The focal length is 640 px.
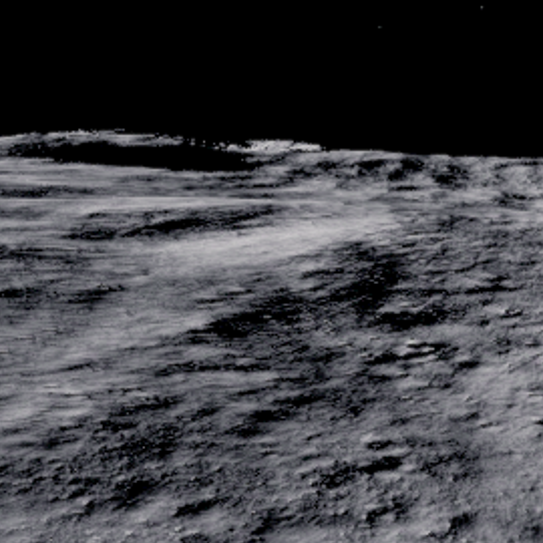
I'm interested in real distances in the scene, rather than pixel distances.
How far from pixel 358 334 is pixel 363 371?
322cm

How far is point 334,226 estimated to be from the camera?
44.6 meters

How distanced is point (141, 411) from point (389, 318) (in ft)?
37.8

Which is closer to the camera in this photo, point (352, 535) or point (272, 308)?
point (352, 535)

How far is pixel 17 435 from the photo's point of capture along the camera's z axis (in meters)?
12.6

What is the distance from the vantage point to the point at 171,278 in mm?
27496

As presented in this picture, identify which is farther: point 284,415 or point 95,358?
point 95,358

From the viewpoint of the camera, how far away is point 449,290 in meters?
27.3

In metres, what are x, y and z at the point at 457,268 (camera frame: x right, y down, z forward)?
(9.12, -0.27, 31.23)

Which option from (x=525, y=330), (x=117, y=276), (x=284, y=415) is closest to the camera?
(x=284, y=415)

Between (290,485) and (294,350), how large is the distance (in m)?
8.21

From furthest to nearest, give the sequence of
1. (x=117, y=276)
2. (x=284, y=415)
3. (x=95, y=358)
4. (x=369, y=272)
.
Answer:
(x=369, y=272)
(x=117, y=276)
(x=95, y=358)
(x=284, y=415)

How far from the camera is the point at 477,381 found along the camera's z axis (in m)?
18.0

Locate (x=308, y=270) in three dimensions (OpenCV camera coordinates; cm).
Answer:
(180, -22, 2989)

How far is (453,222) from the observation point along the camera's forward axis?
4754cm

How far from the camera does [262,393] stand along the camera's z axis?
1615 centimetres

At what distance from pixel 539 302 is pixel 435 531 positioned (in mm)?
18155

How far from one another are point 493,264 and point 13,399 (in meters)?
24.6

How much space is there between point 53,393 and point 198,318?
25.5 feet

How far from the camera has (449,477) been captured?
1230 centimetres

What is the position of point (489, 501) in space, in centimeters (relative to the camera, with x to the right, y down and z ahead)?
(370, 371, 1149)

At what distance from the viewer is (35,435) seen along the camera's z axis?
12.6 metres

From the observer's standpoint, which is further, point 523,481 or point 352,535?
point 523,481
